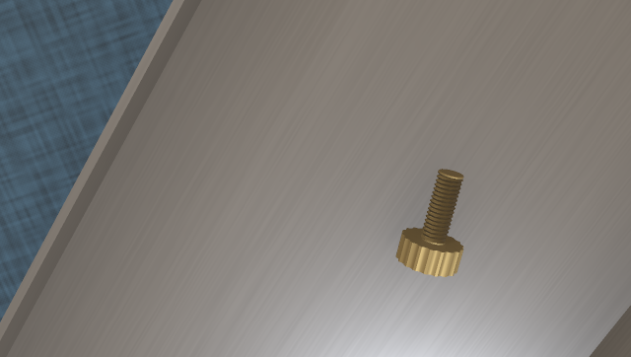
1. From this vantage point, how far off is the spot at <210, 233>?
Somewhere near 23.2 cm.
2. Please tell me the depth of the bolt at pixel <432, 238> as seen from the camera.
Its depth is about 22.1 cm.
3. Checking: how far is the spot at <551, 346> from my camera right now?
Approximately 24.6 cm.
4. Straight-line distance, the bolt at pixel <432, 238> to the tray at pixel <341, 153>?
Best guess: 3.8 cm.
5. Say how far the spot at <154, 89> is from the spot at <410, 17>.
About 7.8 cm.
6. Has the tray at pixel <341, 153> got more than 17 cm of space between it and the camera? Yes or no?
yes
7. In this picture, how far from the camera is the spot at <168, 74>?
Somewhere near 21.7 cm.
